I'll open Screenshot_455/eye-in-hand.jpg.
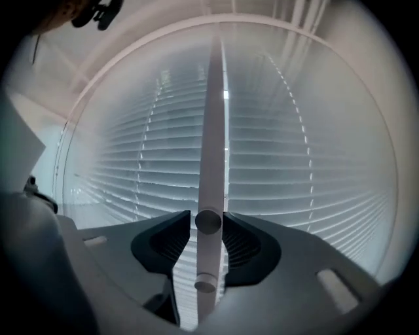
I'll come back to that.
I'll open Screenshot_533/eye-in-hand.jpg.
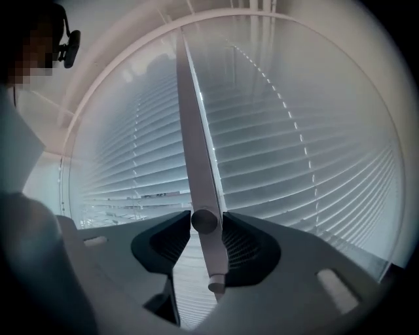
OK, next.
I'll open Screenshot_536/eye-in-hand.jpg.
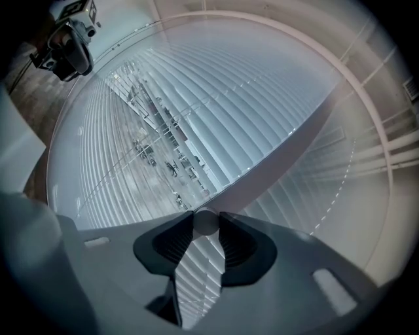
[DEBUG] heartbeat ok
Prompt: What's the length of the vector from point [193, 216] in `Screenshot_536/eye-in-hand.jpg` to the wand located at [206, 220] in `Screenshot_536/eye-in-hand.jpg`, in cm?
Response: 1.4 centimeters

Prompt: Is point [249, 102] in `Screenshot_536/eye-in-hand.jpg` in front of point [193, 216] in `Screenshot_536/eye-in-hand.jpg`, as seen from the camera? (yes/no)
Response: no

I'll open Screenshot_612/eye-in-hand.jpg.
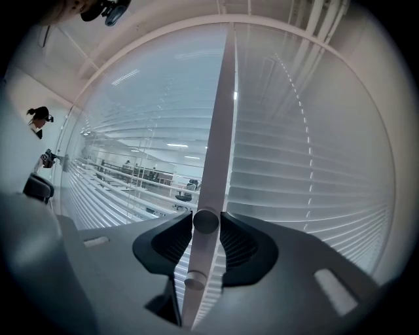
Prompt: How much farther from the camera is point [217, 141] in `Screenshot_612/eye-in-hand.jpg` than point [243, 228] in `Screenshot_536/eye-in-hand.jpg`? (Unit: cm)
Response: 4.3 centimeters

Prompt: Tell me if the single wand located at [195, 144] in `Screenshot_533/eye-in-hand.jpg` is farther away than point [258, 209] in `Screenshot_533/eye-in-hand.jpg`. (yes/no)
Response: no

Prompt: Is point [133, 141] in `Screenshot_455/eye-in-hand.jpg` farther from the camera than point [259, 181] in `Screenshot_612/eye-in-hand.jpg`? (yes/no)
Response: yes

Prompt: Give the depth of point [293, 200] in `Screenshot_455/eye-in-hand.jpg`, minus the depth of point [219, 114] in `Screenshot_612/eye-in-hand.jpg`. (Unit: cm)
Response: 3.3 centimeters

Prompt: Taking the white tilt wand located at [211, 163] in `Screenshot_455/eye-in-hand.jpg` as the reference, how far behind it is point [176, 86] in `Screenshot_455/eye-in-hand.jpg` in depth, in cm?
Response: 12.4 centimeters

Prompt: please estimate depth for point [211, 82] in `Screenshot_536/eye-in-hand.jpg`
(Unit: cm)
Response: 20.9 centimeters

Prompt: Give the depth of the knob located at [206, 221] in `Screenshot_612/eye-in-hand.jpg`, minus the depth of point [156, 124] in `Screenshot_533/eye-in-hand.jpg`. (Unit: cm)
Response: -12.4 centimeters

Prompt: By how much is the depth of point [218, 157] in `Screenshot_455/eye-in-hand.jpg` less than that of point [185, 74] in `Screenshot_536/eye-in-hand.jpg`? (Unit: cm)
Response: 11.3 centimeters

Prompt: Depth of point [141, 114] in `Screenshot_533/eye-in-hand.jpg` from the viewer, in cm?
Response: 23.9 centimeters

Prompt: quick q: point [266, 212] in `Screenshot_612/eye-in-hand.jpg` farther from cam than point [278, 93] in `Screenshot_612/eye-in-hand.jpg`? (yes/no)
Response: no

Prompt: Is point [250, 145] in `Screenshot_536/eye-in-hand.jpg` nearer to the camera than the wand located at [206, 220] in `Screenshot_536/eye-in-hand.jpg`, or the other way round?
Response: the wand located at [206, 220] in `Screenshot_536/eye-in-hand.jpg`

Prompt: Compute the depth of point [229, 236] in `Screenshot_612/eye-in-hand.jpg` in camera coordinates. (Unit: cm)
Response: 8.0 centimeters

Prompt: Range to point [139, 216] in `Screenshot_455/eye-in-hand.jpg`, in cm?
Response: 19.6 centimeters

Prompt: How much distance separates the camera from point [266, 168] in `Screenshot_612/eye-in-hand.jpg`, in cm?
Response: 16.8 centimeters

